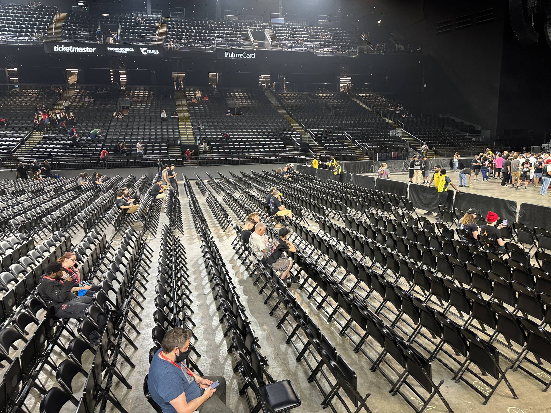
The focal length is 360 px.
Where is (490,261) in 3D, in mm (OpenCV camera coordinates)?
(3644, 939, 6090)

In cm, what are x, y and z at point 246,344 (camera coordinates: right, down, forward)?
(-29, 141, 367)

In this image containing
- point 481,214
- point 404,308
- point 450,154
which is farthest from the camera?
point 450,154

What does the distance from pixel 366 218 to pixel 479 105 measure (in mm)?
23324

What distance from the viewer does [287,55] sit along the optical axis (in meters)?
29.7

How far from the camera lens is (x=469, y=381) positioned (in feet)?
12.2

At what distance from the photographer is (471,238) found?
692cm

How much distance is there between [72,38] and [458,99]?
102ft

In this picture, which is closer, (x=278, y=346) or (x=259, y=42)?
(x=278, y=346)

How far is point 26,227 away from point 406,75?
36643 mm

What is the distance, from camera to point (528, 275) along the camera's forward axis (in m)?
5.09

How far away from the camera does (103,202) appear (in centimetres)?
1212

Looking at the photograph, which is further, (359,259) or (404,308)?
(359,259)

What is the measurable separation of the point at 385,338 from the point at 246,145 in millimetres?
24107

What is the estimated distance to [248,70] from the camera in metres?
36.2

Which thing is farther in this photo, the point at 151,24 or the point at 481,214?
the point at 151,24

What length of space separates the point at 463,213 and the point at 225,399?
882 cm

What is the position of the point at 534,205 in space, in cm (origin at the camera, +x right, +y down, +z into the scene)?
(595, -3, 826)

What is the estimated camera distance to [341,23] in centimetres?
3966

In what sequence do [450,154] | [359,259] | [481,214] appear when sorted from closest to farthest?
[359,259] → [481,214] → [450,154]

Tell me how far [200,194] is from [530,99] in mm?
26181

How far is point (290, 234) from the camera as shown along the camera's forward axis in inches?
381

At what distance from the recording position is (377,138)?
95.3 ft
